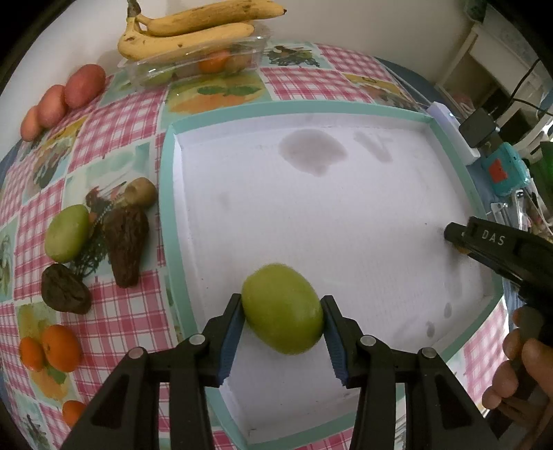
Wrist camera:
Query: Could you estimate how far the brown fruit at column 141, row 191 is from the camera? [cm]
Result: 12.2 cm
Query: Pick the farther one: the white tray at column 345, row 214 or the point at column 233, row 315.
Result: the white tray at column 345, row 214
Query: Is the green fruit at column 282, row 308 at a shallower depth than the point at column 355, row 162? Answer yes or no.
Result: yes
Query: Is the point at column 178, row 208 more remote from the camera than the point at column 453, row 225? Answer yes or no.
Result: no
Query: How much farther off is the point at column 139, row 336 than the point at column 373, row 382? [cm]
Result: 6.1 cm
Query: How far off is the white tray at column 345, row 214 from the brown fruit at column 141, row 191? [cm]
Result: 15.0 cm
